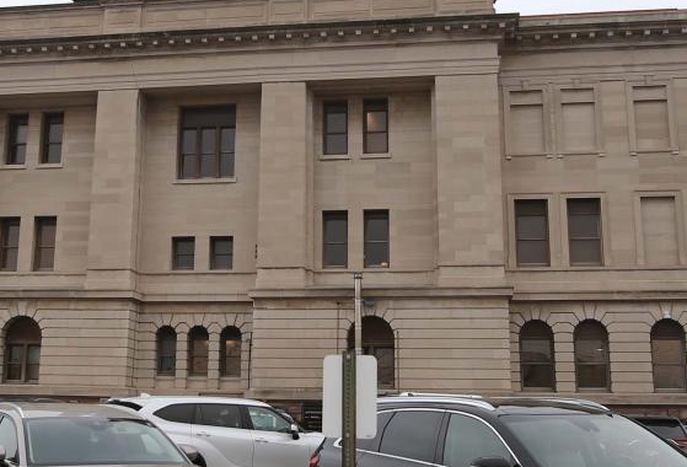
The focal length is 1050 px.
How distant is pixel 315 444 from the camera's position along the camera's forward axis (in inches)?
748

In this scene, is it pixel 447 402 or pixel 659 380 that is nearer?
pixel 447 402

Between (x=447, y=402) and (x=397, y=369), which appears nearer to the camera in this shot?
(x=447, y=402)

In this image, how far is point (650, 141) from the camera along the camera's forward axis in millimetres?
37014

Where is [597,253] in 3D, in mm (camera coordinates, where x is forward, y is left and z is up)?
(36951, -8590, -627)

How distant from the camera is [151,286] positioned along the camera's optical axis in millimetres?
37718

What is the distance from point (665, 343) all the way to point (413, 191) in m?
9.56

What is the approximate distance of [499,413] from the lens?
9.12 m

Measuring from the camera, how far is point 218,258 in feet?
125

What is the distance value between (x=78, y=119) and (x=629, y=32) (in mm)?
20384

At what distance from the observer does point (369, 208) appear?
37337 millimetres

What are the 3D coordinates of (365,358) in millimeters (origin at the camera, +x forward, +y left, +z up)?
(6171, -119, -711)

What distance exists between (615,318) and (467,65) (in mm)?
9713

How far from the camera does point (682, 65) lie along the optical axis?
3720 centimetres

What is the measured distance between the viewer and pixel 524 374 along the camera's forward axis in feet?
119

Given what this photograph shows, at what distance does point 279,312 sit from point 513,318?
25.8 feet

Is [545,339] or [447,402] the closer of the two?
[447,402]

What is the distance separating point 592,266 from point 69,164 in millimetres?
19229

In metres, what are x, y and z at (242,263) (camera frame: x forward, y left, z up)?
(37.53, 3.61, -1.06)

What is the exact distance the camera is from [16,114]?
1591 inches

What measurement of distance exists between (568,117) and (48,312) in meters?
19.7
